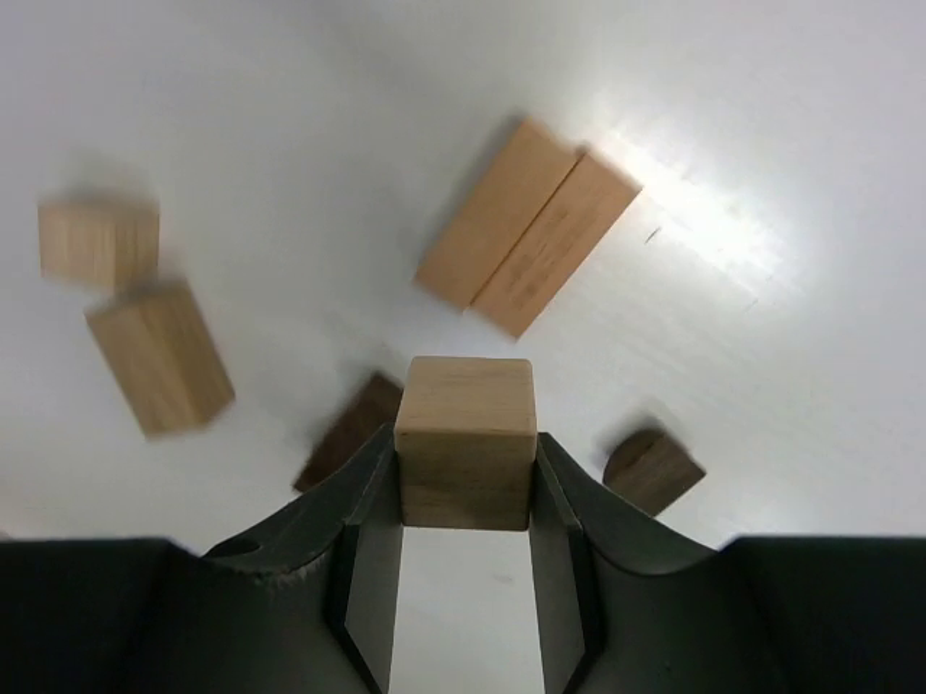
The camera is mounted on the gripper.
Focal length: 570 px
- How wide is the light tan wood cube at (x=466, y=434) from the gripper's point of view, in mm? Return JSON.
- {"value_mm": 30}
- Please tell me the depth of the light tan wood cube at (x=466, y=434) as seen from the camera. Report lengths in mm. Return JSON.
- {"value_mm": 119}
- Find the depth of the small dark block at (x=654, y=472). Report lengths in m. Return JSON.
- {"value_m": 0.246}
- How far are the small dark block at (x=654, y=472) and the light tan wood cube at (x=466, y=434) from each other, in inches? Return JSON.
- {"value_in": 6.0}
